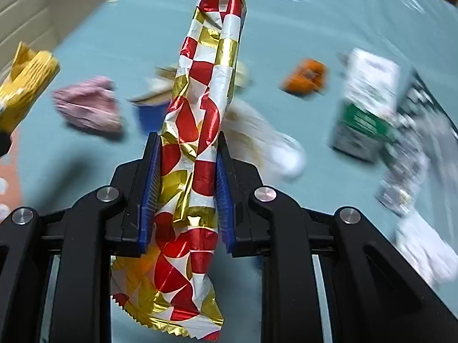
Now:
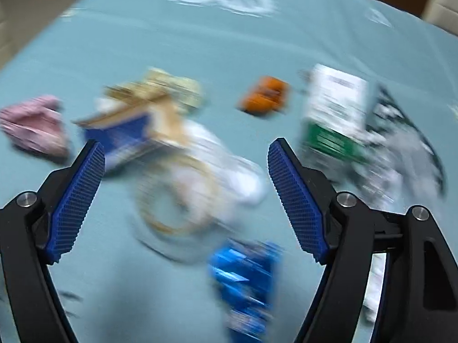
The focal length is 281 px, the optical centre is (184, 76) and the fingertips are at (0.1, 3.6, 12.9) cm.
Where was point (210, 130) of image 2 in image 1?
[255, 108]
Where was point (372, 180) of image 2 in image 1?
[402, 161]
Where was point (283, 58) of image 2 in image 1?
[322, 41]
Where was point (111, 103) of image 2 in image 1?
[163, 82]
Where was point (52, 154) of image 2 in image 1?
[106, 130]
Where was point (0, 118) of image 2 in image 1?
[56, 98]
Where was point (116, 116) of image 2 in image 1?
[167, 94]
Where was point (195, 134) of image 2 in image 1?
[242, 111]
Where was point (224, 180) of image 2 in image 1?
[268, 154]
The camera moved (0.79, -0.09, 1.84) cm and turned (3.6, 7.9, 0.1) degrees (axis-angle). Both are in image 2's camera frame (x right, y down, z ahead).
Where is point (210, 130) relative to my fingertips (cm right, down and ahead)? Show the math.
Match in image 1: (255, 108)
Lens distortion: small
Corrected for the turn = (255, 108) rotated by (-3.6, -7.9, -0.1) degrees = (215, 125)
Shift in x = 215 - 210 = 5 px, too small to triangulate
Depth ≈ 24.6 cm
Right of the camera ≈ 2.2 cm
Down from the camera ≈ 4.9 cm
From the fingertips = (right, down, depth) - fingertips = (2.2, 4.9, 24.6) - (0.1, 3.6, 12.9) = (2.1, 1.3, 11.7) cm
If I closed now, would that point be between the fingertips? no
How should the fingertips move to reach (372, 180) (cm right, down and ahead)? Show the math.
Match in image 1: (402, 161)
Lens distortion: too large to triangulate
Depth ≈ 18.8 cm
Right of the camera ≈ 16.0 cm
Down from the camera ≈ 8.9 cm
From the fingertips = (right, down, depth) - fingertips = (16.0, 8.9, 18.8) - (0.1, 3.6, 12.9) = (15.9, 5.3, 5.9) cm
If I closed now, would that point be between the fingertips? no
